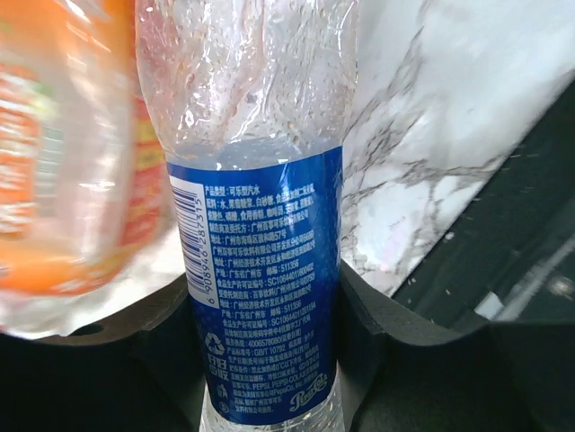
Between the spot at pixel <449, 324> and the spot at pixel <218, 283>, the nearer to the camera turns out to be the spot at pixel <218, 283>.
The spot at pixel <390, 337> appears at a camera distance of 6.6 centimeters.
Between the spot at pixel <292, 170> and the spot at pixel <424, 79>, the one that lies farther from the camera is the spot at pixel <424, 79>.
